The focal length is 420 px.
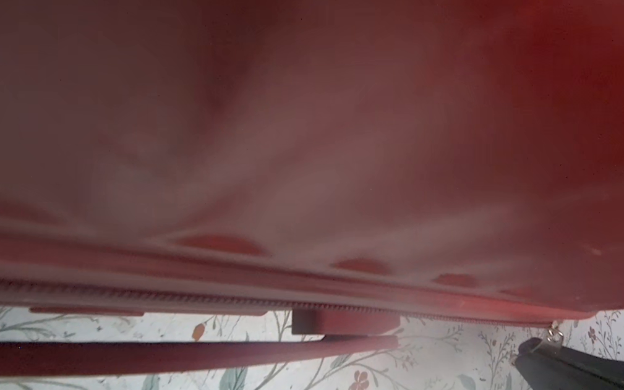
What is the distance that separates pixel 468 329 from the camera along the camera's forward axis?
334 millimetres

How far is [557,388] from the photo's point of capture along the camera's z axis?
197mm

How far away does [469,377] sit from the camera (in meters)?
0.324

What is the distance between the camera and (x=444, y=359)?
0.313m

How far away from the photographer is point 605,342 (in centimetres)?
46.4

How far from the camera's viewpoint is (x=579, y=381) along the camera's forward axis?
0.622 ft
